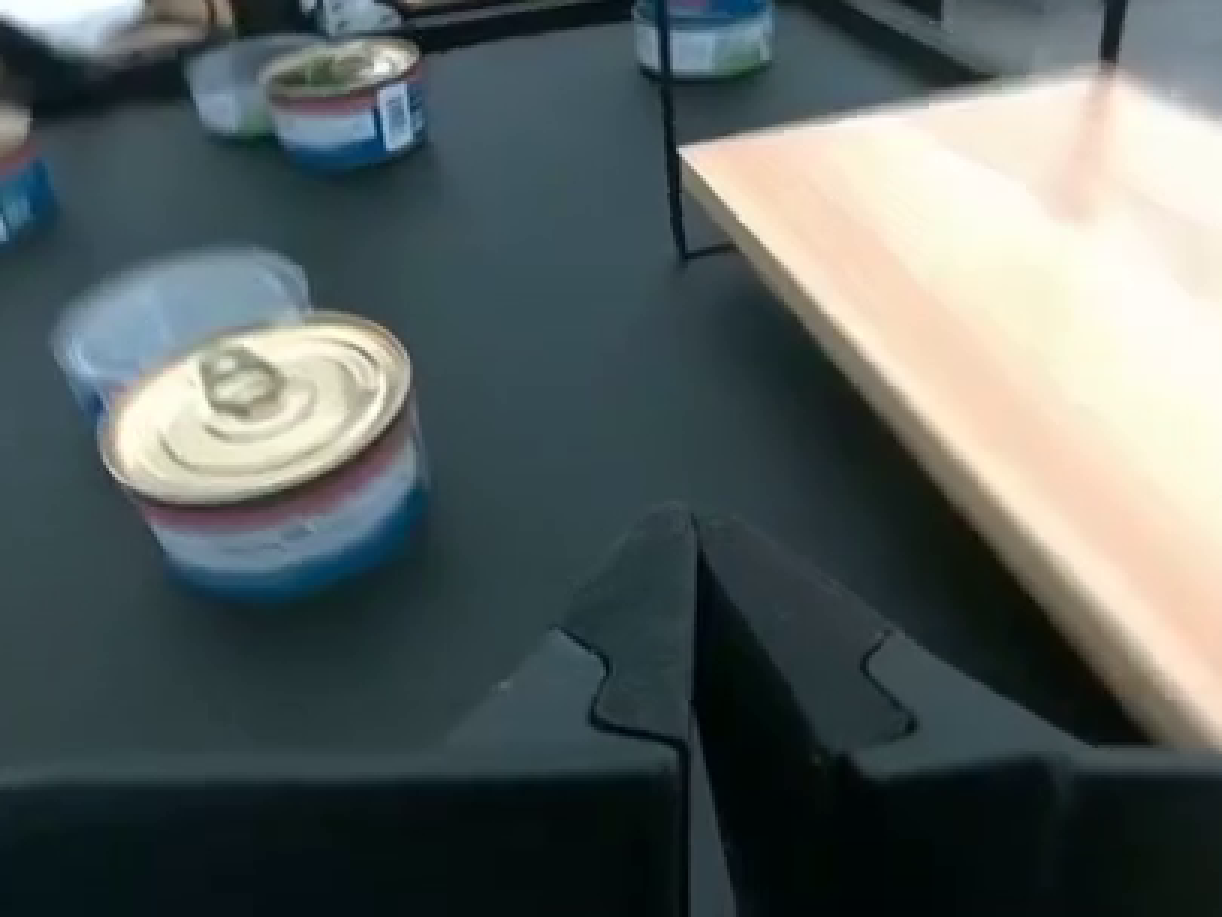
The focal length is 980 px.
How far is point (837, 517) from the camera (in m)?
0.276
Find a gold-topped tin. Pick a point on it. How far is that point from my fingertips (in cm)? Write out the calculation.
Where the fingertips would meet: at (695, 546), depth ≈ 10.9 cm
Gold-topped tin: at (260, 414), depth ≈ 26.7 cm
Ahead = object depth - fingertip depth = 26.7 - 10.9 = 15.8 cm
Right of the fingertips ≈ -10.3 cm
Down from the fingertips ≈ -0.9 cm
Distance = √(ahead² + right² + down²) = √(15.8² + (-10.3)² + (-0.9)²) = 18.9 cm
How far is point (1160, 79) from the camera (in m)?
2.697
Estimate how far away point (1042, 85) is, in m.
0.415
